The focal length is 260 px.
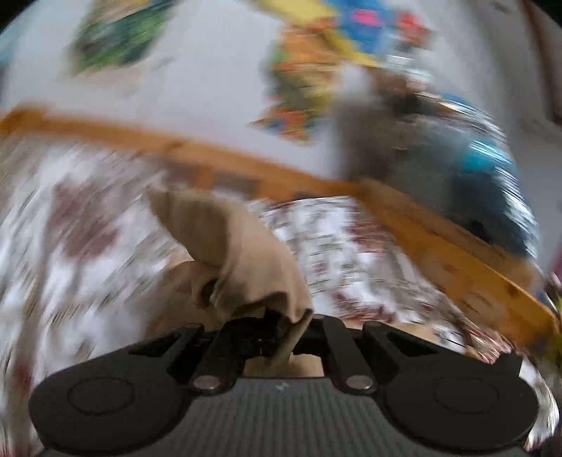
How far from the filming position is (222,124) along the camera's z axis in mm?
681

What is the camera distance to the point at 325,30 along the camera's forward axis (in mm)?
648

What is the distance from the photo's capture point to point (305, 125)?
796 mm

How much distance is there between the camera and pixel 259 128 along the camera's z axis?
73.7 cm

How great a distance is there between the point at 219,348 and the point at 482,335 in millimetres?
560

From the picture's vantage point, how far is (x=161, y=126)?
23.73 inches

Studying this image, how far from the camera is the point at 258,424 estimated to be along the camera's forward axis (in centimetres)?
4.6

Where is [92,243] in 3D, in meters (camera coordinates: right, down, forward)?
(-0.312, 0.001, 0.342)

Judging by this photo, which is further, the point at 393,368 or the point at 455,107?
the point at 455,107

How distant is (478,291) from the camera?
0.545m

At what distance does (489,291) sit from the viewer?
0.510 metres

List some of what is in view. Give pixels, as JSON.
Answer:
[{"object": "garment", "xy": [239, 253]}]

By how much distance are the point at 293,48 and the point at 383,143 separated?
0.426 meters

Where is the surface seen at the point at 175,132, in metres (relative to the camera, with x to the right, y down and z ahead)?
(-0.298, -0.305, 0.628)

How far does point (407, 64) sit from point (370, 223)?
525mm

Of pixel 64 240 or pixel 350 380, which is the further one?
pixel 64 240

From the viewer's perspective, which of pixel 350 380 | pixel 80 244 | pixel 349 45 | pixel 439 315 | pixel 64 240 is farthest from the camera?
pixel 349 45

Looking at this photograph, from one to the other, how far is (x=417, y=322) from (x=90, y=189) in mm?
701
